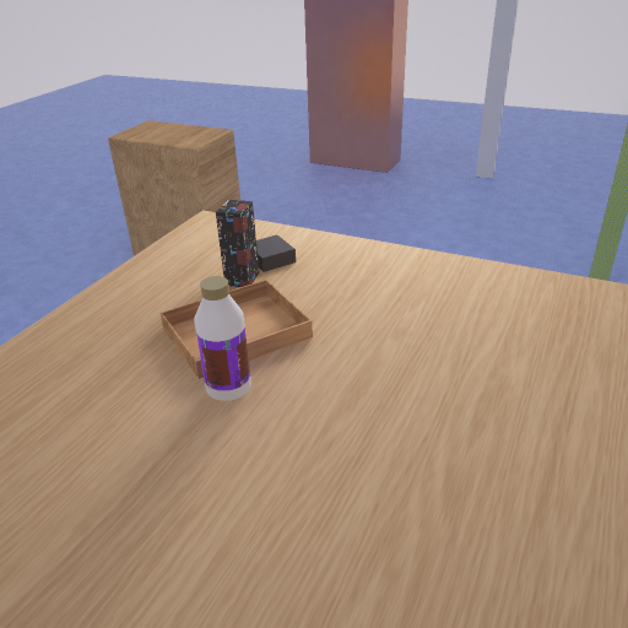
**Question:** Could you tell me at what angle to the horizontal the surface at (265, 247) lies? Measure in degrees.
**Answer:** 0°

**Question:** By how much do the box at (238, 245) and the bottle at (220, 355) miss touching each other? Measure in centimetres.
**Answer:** 20 centimetres

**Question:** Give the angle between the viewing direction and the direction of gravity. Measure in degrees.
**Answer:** 57°

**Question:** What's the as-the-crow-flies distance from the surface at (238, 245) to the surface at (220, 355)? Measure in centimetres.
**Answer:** 26 centimetres

